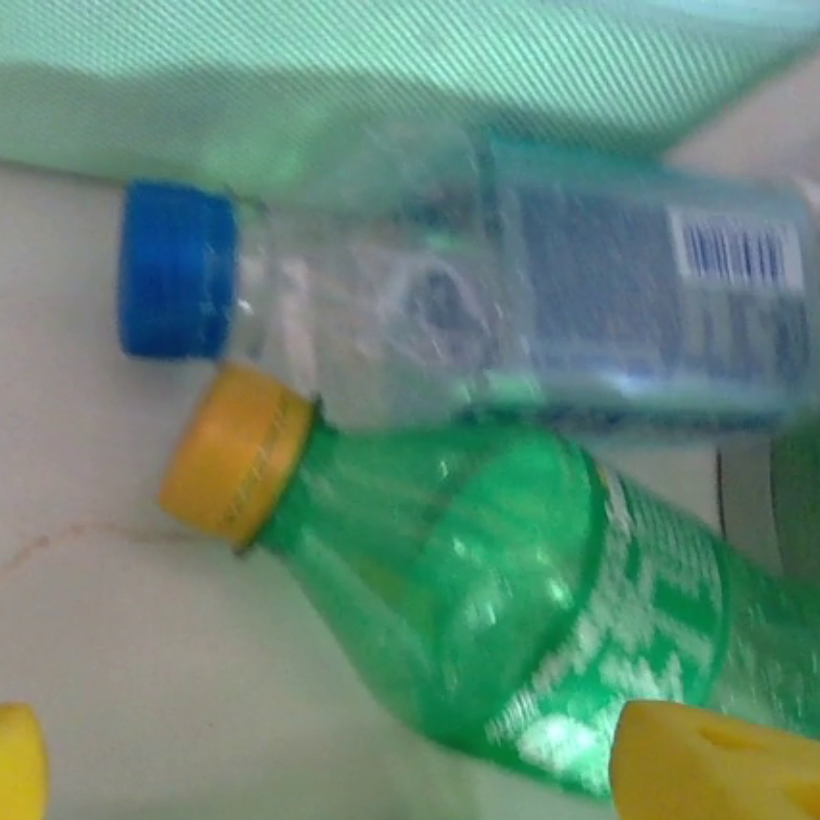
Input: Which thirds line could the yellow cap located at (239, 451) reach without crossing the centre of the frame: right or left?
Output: left
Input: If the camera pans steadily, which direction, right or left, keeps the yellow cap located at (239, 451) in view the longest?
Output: left
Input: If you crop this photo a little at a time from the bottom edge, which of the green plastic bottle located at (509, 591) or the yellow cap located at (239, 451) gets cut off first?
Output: the green plastic bottle
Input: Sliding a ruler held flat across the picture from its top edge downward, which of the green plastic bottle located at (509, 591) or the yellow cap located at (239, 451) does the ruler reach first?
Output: the yellow cap
